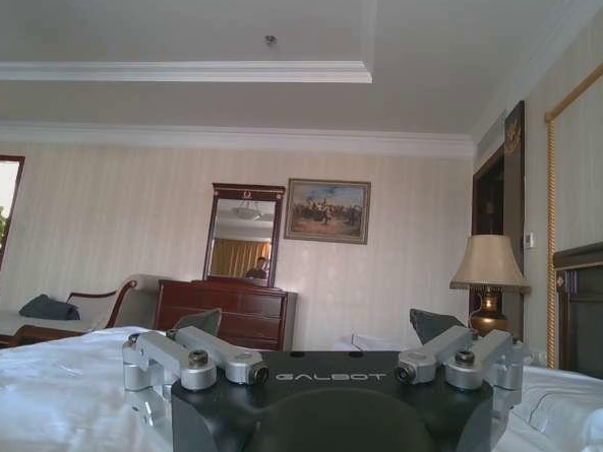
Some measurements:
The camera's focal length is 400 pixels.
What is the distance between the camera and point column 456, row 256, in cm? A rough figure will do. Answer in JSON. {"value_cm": 344}
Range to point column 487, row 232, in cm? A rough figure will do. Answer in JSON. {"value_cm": 328}
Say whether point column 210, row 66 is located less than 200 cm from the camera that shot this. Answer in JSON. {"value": false}
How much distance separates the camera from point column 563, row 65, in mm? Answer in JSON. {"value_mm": 1982}
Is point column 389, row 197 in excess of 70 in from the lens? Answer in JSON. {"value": true}
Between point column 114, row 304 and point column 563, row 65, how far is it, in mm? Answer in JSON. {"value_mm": 3329}
